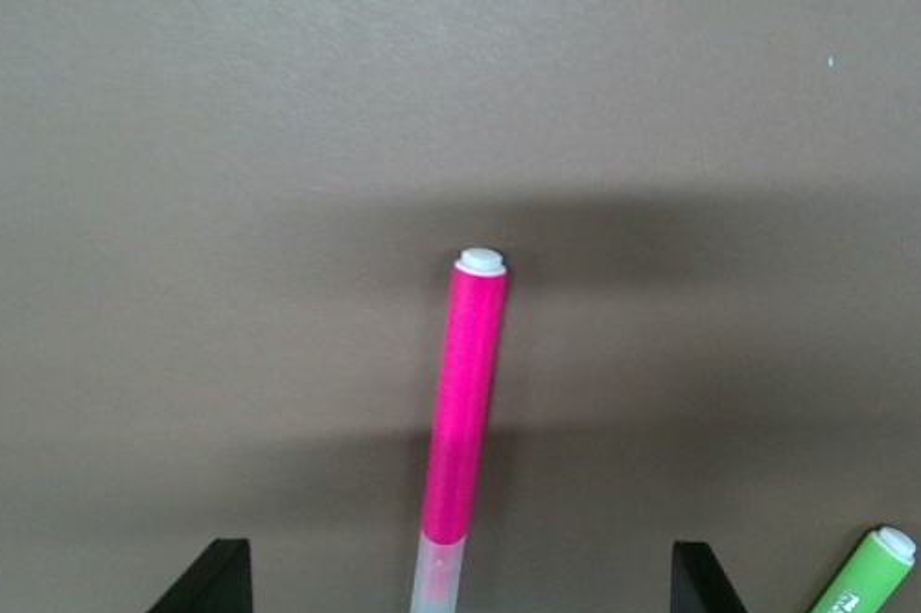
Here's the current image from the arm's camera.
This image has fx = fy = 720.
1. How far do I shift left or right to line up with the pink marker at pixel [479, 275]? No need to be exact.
2 mm right.
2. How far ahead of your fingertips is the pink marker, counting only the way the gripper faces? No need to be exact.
51 mm.
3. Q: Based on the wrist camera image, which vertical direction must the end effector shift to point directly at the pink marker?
Up.
